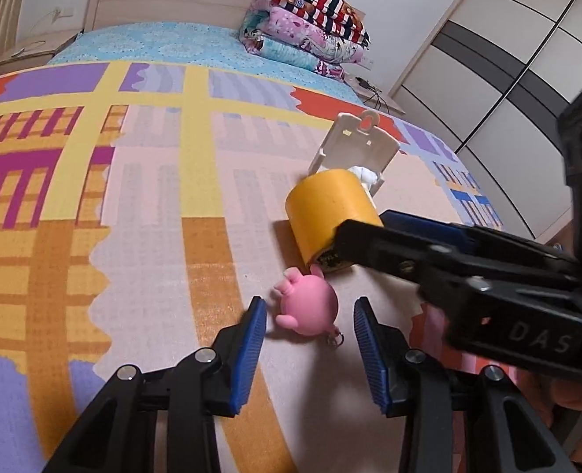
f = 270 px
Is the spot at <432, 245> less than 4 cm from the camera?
nope
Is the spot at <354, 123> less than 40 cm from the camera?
yep
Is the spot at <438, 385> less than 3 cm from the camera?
nope
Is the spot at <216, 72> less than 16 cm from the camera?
nope
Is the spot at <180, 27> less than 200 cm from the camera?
yep
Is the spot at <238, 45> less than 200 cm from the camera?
yep
